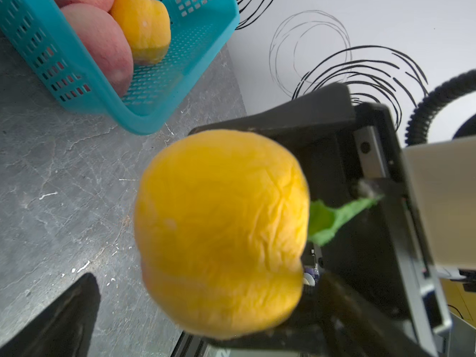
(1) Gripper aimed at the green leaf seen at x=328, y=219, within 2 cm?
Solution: Nope.
